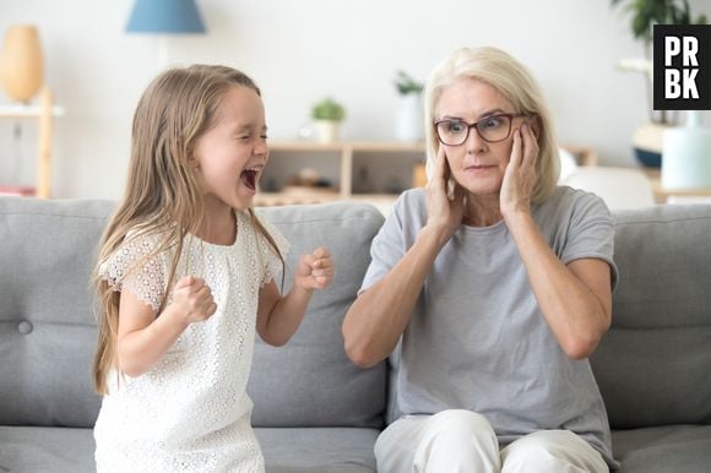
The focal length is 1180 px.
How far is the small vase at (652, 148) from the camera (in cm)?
493.4
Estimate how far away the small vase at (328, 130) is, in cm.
602.3
